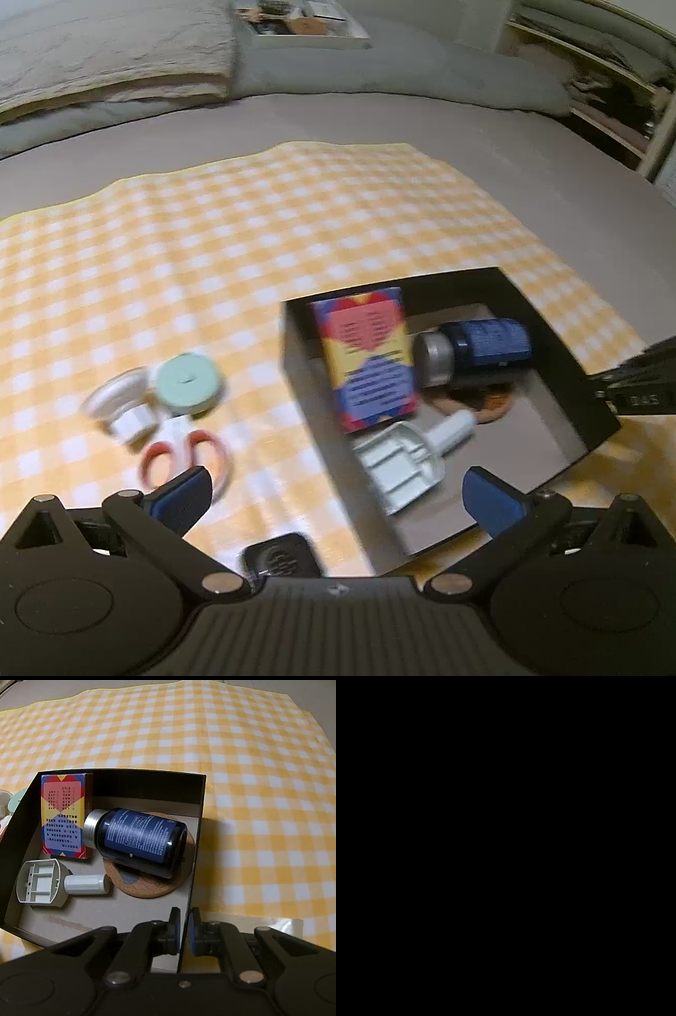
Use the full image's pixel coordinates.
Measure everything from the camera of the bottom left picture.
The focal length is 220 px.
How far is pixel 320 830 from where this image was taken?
242 millimetres

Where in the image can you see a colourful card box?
(62,814)

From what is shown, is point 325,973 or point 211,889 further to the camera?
point 211,889

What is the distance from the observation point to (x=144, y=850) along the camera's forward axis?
0.601 feet

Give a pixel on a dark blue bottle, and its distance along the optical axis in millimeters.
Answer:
(139, 839), 184 millimeters

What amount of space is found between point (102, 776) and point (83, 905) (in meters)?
0.14

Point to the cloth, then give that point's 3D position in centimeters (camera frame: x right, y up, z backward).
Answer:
(273, 766), at (15.5, 12.4, -29.7)

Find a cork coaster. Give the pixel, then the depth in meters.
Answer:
(148,885), 0.217 meters

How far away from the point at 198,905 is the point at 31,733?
1.652 ft

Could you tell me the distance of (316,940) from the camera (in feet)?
0.60

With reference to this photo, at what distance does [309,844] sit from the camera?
23.5cm

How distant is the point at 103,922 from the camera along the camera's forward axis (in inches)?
8.28

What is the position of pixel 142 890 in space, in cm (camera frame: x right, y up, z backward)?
(-2.5, -4.1, -21.6)

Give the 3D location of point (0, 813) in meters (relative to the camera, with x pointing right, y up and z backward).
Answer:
(-0.256, 0.054, -0.274)

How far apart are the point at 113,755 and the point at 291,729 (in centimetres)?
33.1

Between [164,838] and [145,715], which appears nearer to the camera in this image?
[164,838]

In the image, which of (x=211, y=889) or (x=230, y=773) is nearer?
(x=211, y=889)

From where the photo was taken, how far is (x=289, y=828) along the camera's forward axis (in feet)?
0.81

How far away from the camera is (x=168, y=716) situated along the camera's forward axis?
36.6 cm

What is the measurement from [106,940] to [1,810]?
0.32 m

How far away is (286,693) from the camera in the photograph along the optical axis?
1.410 ft

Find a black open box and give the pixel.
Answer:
[200, 803]
